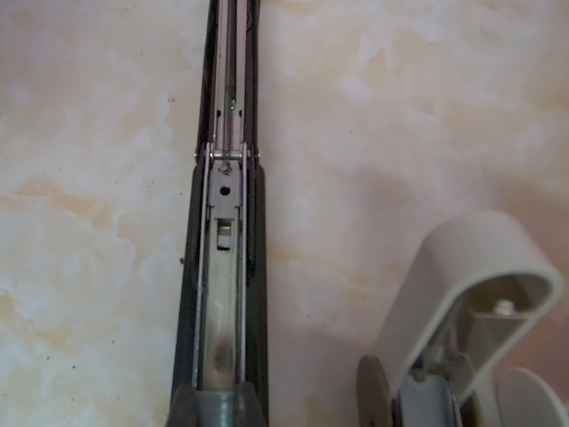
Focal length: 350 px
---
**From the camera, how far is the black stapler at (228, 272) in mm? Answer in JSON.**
{"answer_mm": 116}

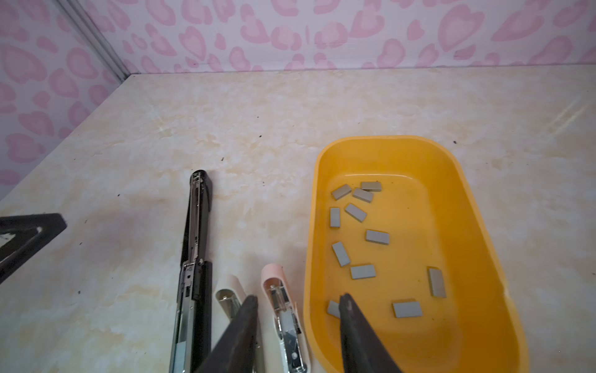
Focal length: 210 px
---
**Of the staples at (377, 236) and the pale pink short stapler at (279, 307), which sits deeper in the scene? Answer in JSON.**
{"answer": "staples"}

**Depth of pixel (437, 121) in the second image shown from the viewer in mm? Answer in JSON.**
{"answer_mm": 363}

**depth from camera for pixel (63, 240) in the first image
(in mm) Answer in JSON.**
{"answer_mm": 138}

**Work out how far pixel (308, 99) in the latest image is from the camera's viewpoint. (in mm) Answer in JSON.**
{"answer_mm": 445}

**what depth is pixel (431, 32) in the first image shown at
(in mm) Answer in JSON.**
{"answer_mm": 192}

